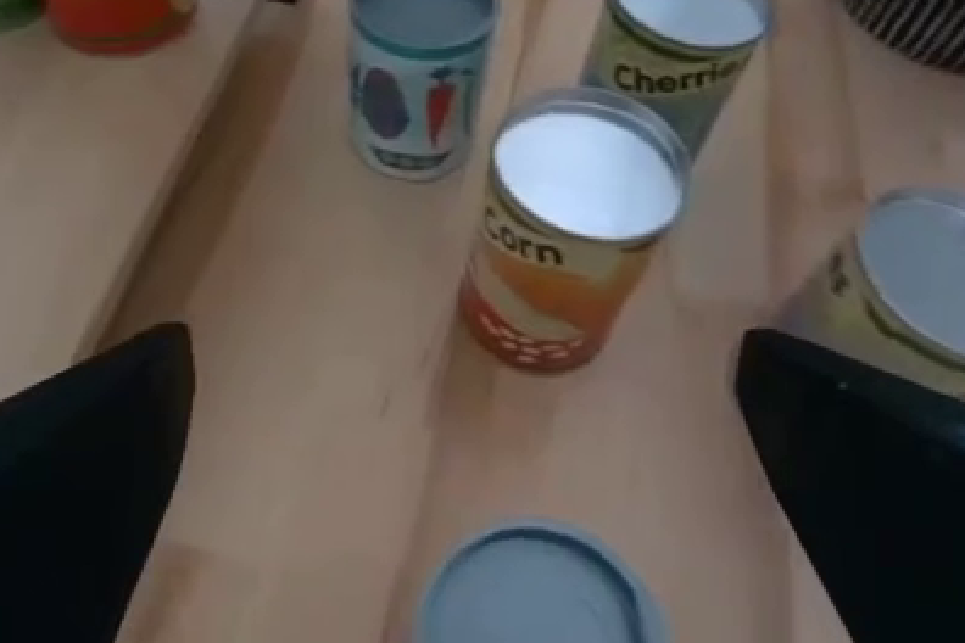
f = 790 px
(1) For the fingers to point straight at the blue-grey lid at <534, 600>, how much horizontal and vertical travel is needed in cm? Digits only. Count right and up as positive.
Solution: 2, -11
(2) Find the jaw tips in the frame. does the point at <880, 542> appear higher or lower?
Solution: lower
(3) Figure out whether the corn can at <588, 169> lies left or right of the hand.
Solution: right
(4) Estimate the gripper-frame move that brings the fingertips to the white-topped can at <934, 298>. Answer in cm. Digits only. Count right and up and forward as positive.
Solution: 16, -5, 13
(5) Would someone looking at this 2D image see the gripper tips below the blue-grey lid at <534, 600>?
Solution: no
